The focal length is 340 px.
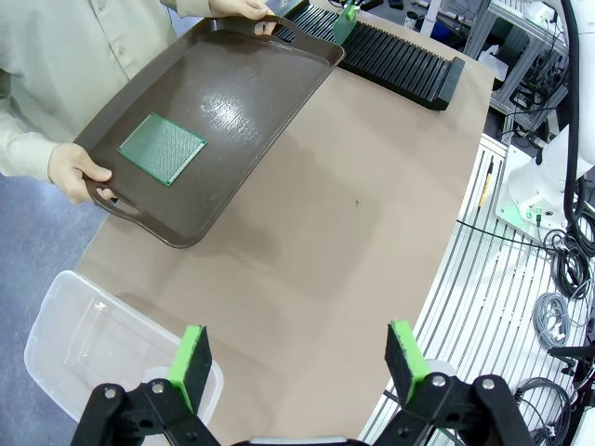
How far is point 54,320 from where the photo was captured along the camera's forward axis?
1.472ft

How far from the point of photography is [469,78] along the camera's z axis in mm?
723

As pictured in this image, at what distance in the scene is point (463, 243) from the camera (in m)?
0.72

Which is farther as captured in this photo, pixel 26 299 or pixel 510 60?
pixel 510 60

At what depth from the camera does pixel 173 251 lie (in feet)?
1.85

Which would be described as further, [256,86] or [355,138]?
[355,138]

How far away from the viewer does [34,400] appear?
1.20 metres

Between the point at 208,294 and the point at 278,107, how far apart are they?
0.32m

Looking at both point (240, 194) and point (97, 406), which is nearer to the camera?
point (97, 406)

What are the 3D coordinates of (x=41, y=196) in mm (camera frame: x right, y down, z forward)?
(-1539, -185, 1595)

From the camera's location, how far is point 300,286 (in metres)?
0.55

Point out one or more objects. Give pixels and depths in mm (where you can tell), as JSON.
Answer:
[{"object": "black rack", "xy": [399, 60], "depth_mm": 711}, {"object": "table", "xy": [316, 242], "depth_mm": 573}, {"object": "clear tub", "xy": [94, 320]}, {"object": "brown tray", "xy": [250, 101], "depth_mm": 466}]

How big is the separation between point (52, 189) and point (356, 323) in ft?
6.33

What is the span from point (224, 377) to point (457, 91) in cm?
79.0

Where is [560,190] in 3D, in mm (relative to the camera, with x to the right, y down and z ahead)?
(617, -85, 614)

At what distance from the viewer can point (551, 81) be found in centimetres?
155.0

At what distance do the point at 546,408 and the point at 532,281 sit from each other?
33.3cm

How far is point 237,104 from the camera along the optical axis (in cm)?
46.5
